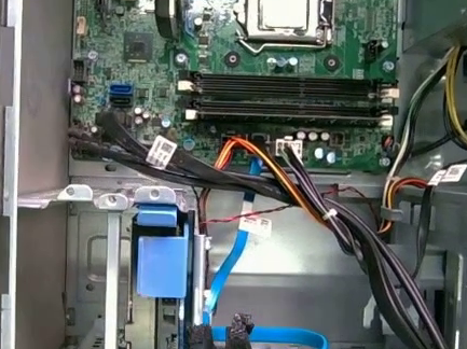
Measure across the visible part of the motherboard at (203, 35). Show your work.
Real size: about 24.2 cm
Endpoints: (74, 31), (396, 42)
Apparent size = sqrt((396 - 74)^2 + (42 - 31)^2) = 322 px
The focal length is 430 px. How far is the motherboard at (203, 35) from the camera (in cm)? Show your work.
Depth = focal length * real size / apparent size = 430 * 24.2 / 322 = 32.3 cm
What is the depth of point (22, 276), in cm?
24.2
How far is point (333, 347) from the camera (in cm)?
34.2
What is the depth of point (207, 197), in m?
0.286
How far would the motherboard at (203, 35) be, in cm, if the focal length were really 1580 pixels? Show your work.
Depth = focal length * real size / apparent size = 1580 * 24.2 / 322 = 118.7 cm
